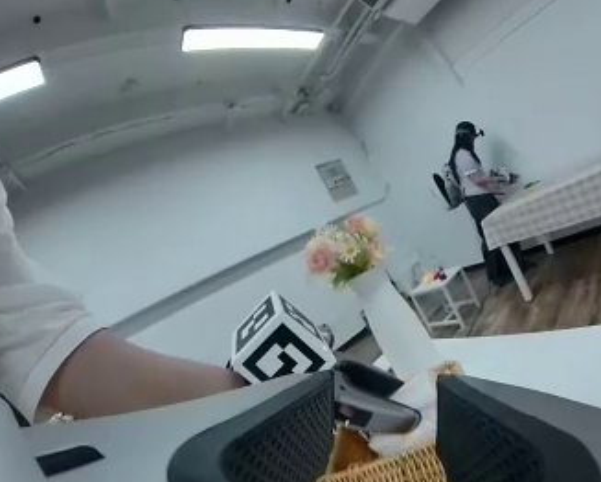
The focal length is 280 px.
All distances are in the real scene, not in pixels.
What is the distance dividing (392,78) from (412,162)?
1.09 m

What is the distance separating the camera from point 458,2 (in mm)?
1943

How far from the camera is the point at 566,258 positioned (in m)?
1.66

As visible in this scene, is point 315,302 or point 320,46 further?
point 315,302

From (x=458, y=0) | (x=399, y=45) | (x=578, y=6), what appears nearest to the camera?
(x=578, y=6)

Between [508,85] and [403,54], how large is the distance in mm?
1319

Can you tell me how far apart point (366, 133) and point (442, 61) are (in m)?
1.45

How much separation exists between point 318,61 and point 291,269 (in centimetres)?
241.0

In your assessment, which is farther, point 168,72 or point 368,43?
point 368,43

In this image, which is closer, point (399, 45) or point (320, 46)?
point (320, 46)

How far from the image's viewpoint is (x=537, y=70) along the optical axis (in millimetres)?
1613

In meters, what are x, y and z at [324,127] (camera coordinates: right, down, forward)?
(0.277, -1.547, 3.684)

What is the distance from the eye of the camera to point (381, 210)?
11.944 ft

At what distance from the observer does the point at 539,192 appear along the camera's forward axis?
1317 millimetres

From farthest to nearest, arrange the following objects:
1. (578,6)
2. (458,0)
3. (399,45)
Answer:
(399,45) → (458,0) → (578,6)

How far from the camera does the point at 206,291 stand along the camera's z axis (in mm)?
2722

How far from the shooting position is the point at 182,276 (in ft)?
8.73

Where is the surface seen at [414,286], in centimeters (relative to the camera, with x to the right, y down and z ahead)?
(145.0, 60.1, 337.1)

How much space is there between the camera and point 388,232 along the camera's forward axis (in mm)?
3581

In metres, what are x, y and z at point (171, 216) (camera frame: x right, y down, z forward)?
(-1.267, -0.234, 2.770)

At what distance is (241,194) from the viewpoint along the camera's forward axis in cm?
306.1

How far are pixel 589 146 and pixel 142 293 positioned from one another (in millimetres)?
4164

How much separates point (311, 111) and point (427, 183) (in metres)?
1.86
